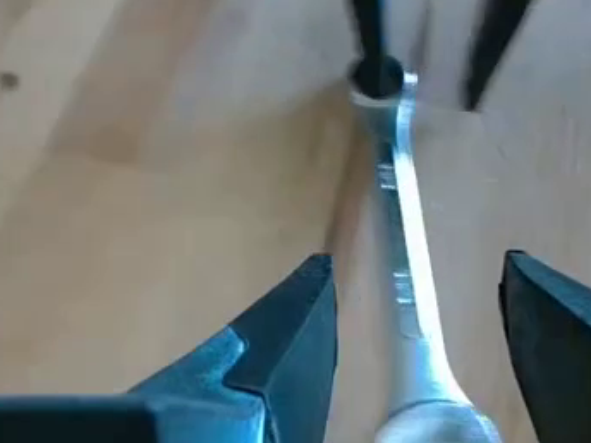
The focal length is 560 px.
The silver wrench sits 2.2 inches from the gripper's fingertips.
